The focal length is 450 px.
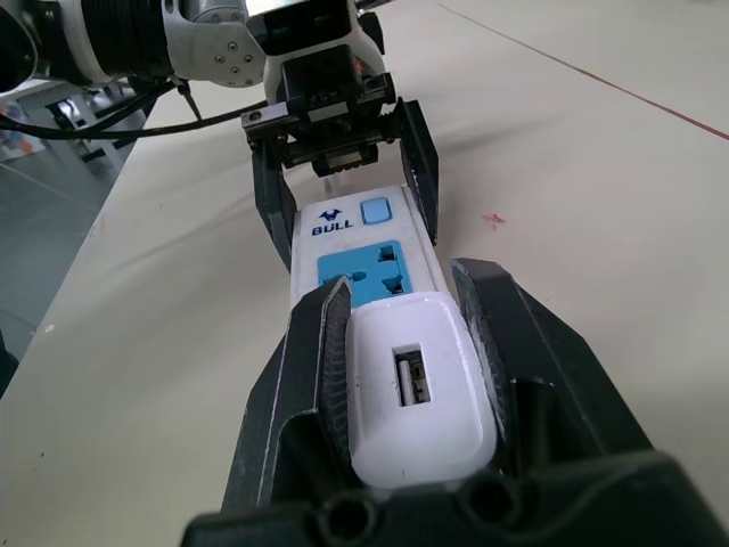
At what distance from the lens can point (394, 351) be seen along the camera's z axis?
88mm

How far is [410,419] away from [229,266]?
0.666 ft

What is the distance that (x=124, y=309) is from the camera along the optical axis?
251 mm

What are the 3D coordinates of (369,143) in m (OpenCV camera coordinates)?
(0.006, -0.066, 0.226)

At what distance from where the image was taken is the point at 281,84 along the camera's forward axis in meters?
0.218

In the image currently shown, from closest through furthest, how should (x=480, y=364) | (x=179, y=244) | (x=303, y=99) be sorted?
(x=480, y=364) → (x=303, y=99) → (x=179, y=244)

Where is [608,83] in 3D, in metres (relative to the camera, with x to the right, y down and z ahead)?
(0.177, -0.135, 0.314)

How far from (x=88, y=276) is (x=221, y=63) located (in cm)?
15.8

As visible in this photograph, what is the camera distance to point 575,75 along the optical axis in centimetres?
33.0

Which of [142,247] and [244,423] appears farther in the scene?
[142,247]

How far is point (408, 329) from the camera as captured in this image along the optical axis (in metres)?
0.090

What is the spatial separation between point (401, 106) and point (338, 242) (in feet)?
0.255

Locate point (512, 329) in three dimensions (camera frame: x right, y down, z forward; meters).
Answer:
(0.024, 0.009, 0.069)

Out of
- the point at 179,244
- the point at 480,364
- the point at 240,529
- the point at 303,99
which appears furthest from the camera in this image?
the point at 179,244

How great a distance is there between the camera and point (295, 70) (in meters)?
0.208

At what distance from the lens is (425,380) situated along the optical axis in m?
0.083

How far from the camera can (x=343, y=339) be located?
0.089 metres

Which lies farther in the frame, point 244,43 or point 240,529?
point 244,43

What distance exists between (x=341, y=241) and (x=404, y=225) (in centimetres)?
2.7

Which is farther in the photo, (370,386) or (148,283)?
(148,283)

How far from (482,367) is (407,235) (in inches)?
3.99

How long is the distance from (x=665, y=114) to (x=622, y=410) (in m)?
0.274

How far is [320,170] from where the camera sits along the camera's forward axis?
0.230 meters
